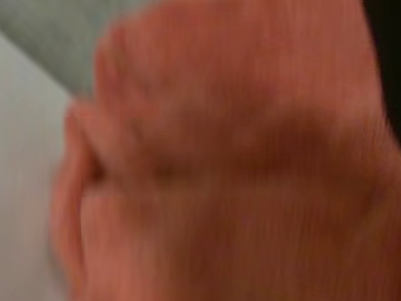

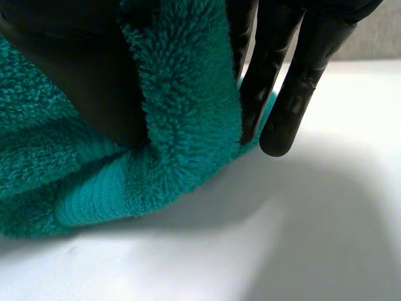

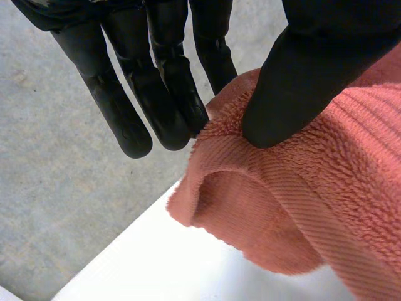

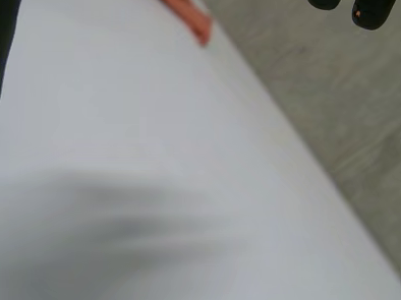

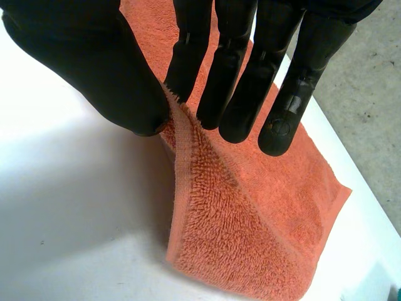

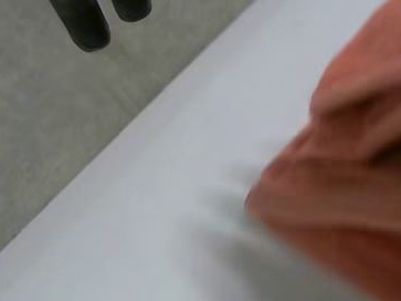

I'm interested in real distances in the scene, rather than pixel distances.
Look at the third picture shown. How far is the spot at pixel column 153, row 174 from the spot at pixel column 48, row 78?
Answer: Roughly 0.323 m
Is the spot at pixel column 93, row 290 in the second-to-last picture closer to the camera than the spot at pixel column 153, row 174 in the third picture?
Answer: Yes
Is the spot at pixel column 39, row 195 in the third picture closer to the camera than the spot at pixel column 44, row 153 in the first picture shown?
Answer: No
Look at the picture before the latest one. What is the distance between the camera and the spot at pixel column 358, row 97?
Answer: Roughly 0.569 m
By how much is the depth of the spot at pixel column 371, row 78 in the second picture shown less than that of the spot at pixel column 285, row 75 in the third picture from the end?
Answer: 0.395 m
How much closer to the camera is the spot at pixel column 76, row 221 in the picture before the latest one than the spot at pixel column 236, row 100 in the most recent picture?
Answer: 0.248 m
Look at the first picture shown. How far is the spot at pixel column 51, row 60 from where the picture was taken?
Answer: Roughly 0.551 m
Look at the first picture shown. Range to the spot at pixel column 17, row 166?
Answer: Roughly 0.364 m
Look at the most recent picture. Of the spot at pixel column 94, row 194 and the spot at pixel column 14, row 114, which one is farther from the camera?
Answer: The spot at pixel column 14, row 114
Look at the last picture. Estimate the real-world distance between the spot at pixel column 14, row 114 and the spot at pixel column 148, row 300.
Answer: Roughly 0.417 m
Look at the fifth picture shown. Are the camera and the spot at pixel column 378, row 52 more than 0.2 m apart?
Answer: Yes
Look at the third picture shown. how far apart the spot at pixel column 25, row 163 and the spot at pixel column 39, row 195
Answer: Roughly 0.078 m
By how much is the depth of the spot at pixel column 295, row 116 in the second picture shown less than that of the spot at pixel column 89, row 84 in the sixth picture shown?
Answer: 0.498 m
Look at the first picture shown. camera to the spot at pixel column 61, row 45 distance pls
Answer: Roughly 0.546 m
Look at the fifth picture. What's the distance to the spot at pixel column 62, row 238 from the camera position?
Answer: Roughly 0.131 m
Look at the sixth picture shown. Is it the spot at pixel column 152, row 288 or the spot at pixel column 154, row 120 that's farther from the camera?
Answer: The spot at pixel column 154, row 120
